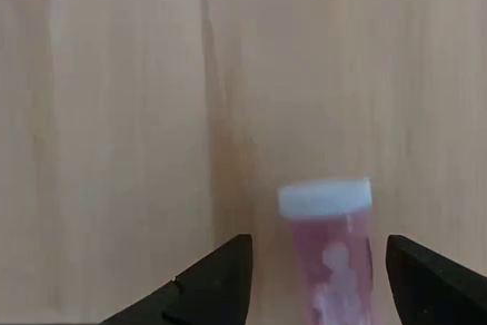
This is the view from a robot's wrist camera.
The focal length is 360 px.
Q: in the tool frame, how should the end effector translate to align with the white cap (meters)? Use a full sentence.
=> Depth aside, aligning with the white cap needs a move of 0.000 m to the left and 0.013 m up.
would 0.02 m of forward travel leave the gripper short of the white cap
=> No.
